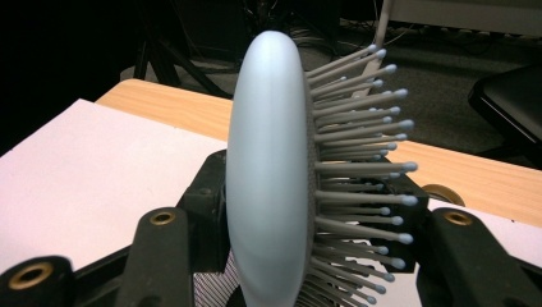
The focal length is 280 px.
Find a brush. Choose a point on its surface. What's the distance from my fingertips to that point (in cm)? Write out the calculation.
Where the fingertips would meet: pixel (292, 169), depth ≈ 11.2 cm
Brush: pixel (298, 133), depth ≈ 6.5 cm
Forward = object depth - fingertip depth = 6.5 - 11.2 = -4.7 cm
Right of the fingertips ≈ -0.2 cm
Down from the fingertips ≈ -1.1 cm
Distance = sqrt(forward^2 + right^2 + down^2) = sqrt((-4.7)^2 + (-0.2)^2 + (-1.1)^2) = 4.8 cm
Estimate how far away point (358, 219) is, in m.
0.078
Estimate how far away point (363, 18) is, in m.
1.727
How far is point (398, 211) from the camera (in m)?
0.076
